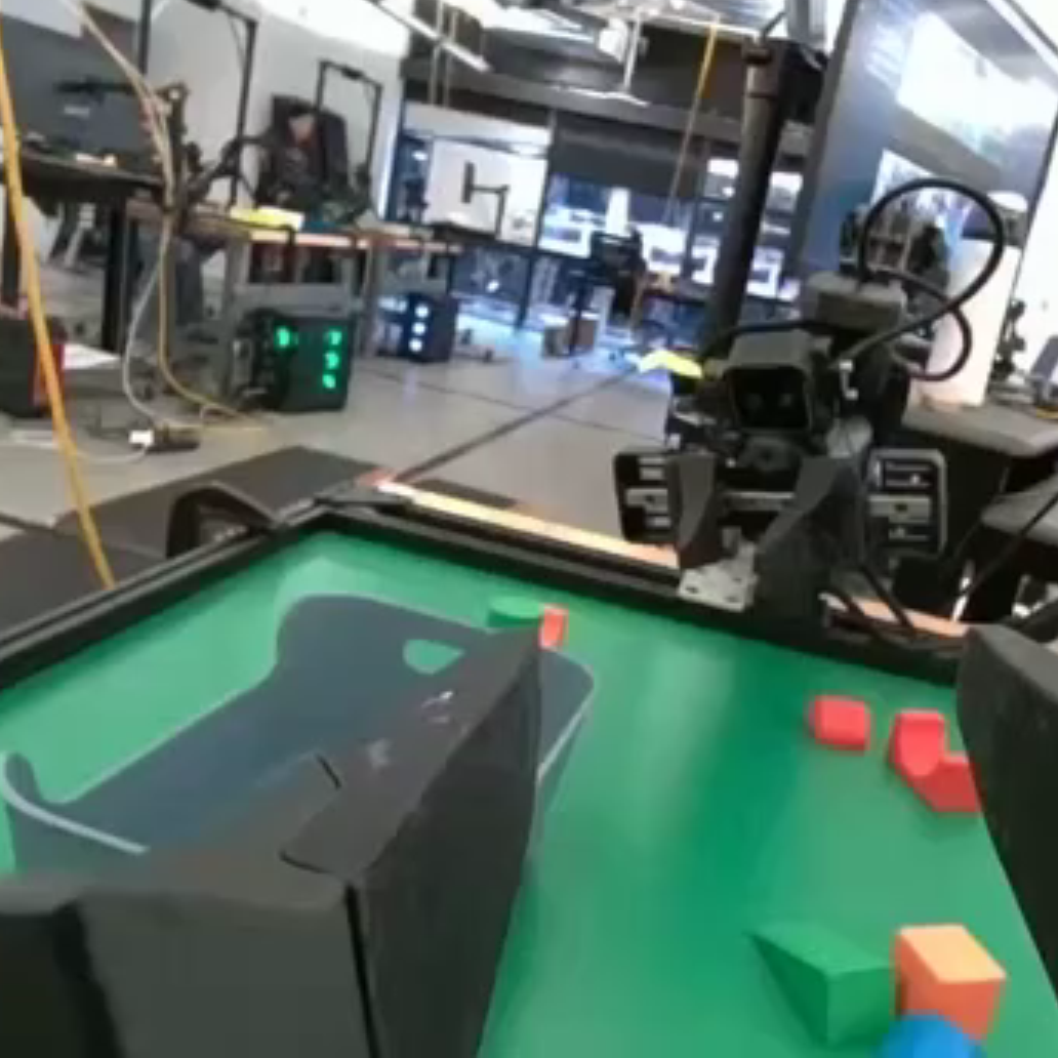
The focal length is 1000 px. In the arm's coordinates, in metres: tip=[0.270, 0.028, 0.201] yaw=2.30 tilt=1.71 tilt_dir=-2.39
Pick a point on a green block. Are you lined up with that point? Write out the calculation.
Green block: at (838, 979)
Where the gripper would land if lowered straight down: below the picture
Offset right in the picture ≈ 0.096 m
Offset up in the picture ≈ 0.220 m
Picture right, in the arm's axes = (cos(yaw), sin(yaw)) = (cos(2.30), sin(2.30)) = (-0.666, 0.746)
Picture up, in the arm's axes = (-sin(yaw), cos(yaw)) = (-0.746, -0.666)
Move = offset right * picture right + offset up * picture up = 0.096 * (-0.666, 0.746) + 0.220 * (-0.746, -0.666) = (-0.228, -0.075) m
Goal = tip + move = (0.270, 0.028) + (-0.228, -0.075) = (0.042, -0.047) m
Distance to move = sqrt((-0.228)^2 + (-0.075)^2) = 0.240 m
Lined up (within 0.02 m)? 0.240 >= 0.02, so no
